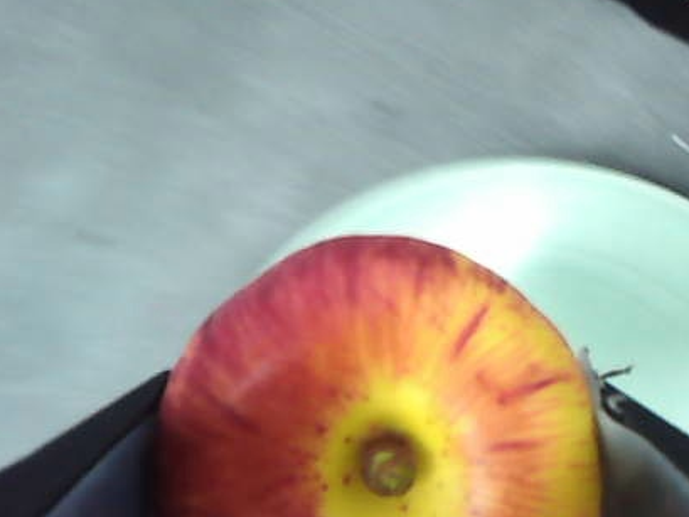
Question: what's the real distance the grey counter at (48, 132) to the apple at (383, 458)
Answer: about 26.1 centimetres

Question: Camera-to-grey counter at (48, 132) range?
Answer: about 32.0 centimetres

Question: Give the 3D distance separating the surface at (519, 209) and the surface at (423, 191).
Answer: about 3.2 centimetres

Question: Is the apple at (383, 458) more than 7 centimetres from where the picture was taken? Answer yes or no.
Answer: yes

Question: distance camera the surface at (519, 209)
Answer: about 24.4 centimetres

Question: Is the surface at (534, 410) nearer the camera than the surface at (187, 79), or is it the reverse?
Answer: the surface at (534, 410)

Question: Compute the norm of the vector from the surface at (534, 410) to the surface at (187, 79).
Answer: about 23.8 centimetres

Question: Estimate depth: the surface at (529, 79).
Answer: about 27.0 centimetres

